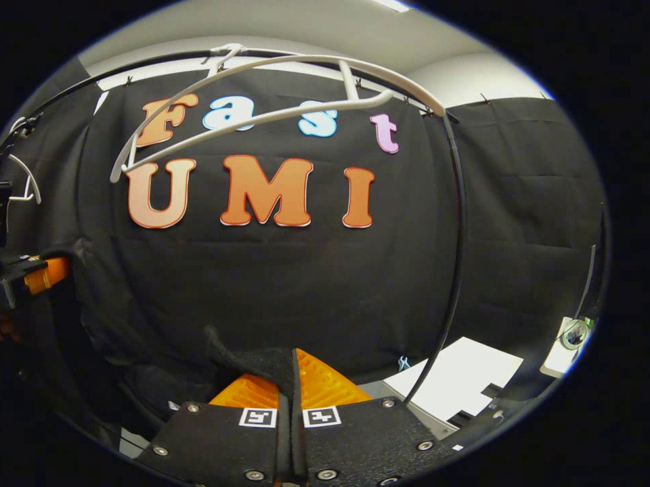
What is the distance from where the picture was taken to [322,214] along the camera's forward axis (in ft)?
3.184

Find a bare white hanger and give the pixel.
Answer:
[257,91]

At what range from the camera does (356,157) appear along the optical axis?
1061mm

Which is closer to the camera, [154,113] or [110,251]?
[154,113]

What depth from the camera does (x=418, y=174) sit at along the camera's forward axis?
4.218 ft

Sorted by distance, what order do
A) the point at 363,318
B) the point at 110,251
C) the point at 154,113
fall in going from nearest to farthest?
the point at 154,113, the point at 110,251, the point at 363,318

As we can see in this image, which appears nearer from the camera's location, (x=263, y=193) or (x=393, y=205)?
(x=263, y=193)

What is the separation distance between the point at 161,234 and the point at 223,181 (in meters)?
0.359

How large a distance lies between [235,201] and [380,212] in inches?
28.63

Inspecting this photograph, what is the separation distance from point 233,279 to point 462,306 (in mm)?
1247

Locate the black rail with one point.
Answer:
(156,61)

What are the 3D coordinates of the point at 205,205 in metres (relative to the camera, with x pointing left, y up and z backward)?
(0.474, 0.178, -0.764)

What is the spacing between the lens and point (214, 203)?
78.2 centimetres

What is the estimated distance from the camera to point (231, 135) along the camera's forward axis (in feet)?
2.530

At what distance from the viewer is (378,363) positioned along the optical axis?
3.869 feet

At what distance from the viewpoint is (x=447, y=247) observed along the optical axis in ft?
4.128

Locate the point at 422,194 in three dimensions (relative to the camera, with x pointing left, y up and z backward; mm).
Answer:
(-645, 357, -1286)

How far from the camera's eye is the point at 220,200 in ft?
2.596

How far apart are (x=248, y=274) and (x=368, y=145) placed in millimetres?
1002
